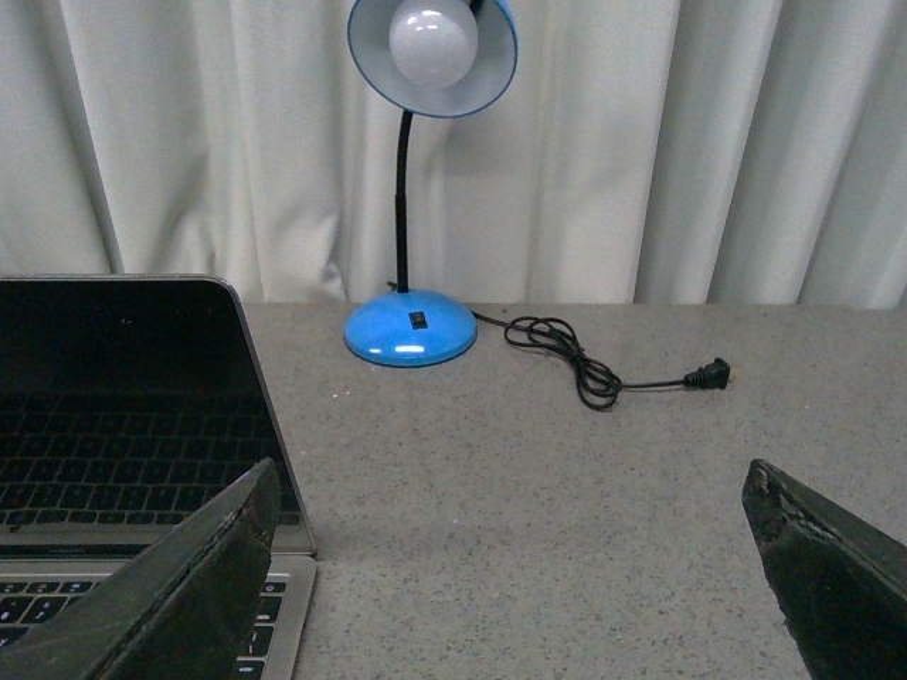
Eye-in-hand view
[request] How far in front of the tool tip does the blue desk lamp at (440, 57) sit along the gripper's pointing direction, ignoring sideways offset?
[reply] 32.7 centimeters
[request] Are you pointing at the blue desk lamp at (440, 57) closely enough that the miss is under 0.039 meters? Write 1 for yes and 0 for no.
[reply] 0
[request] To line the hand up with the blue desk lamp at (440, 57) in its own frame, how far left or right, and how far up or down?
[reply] 1.8 centimeters to the left, 5.0 centimeters up
